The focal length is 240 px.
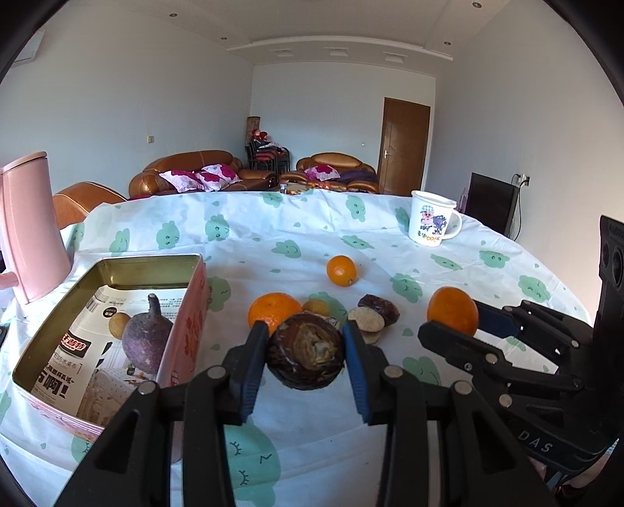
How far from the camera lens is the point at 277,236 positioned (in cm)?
40.9

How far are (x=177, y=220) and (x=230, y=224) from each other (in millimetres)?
102

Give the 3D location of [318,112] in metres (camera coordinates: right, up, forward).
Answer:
(0.241, 2.869, 3.761)

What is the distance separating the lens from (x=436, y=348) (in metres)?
0.116

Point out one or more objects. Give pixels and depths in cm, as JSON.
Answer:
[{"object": "tablecloth", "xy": [273, 234], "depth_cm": 41.8}, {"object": "dark brown fruit", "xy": [305, 354], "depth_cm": 9.7}]

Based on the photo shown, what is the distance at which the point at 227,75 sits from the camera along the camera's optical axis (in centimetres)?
294.3

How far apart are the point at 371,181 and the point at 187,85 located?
3196 mm

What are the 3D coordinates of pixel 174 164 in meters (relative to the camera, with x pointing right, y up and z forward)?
(-1.565, 1.223, 2.343)

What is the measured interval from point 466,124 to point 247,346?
155.16 inches

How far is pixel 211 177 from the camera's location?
2549 millimetres

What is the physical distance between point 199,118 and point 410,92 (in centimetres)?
369.9

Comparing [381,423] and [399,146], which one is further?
[399,146]

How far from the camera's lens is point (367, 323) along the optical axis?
0.621ft

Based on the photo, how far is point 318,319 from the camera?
113 millimetres

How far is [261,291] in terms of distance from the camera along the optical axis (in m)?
0.263

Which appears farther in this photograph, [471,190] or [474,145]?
[474,145]

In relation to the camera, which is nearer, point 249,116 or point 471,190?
point 471,190

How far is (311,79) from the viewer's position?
11.426ft
